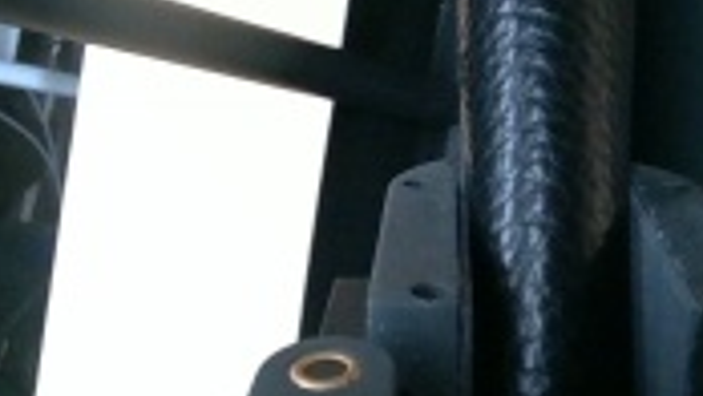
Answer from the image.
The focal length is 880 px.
Query: Quick one: depth of the surface at column 664, row 86? Answer in m.
Result: Maybe 0.182 m.
Query: how far away is the surface at column 422, row 305 from the camera in this shot
Answer in m.
Result: The depth is 0.077 m.
Query: What's the distance from my viewpoint to the surface at column 179, row 82? Answer in m.
Result: 0.332 m from the camera.
Query: Estimate the camera's range to the surface at column 503, row 341. Answer in m.
Result: I'd estimate 0.089 m.
Query: From the camera, how far is the surface at column 684, row 2? Answer in m.
Result: Estimated at 0.179 m.
